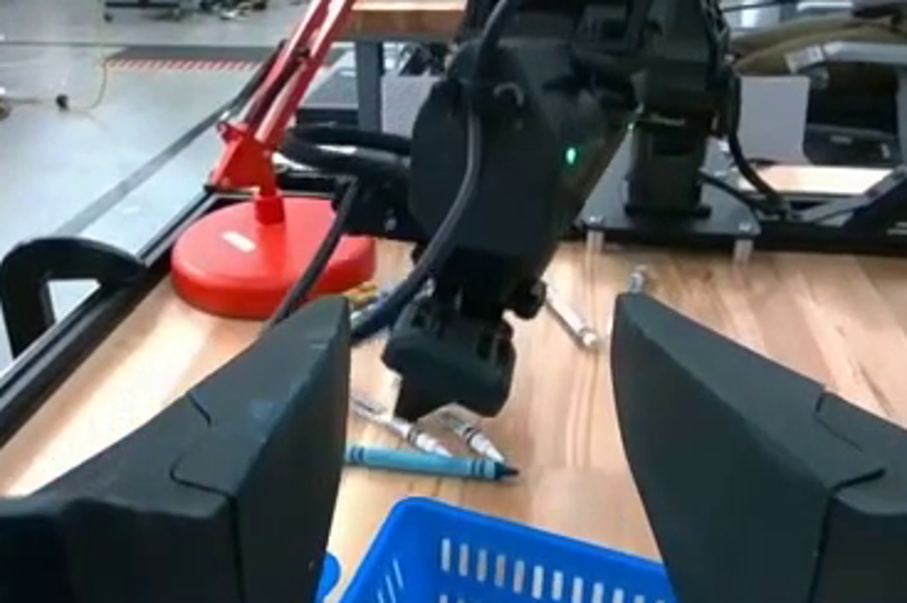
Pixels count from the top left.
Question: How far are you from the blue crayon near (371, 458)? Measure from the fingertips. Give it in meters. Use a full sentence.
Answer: The distance from the fingertips to the blue crayon near (371, 458) is 0.312 metres.

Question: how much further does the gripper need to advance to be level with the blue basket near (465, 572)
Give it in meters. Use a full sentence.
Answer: To be level with the blue basket near (465, 572), the gripper must still advance 0.137 metres.

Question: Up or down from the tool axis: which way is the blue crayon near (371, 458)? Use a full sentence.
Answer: In the gripper's own frame, the vertical direction toward the blue crayon near (371, 458) is down.

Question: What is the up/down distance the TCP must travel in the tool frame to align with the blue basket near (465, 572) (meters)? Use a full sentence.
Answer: The gripper's vertical error to the blue basket near (465, 572), expressed in its own frame, is 0.179 metres down.

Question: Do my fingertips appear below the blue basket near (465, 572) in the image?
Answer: No.

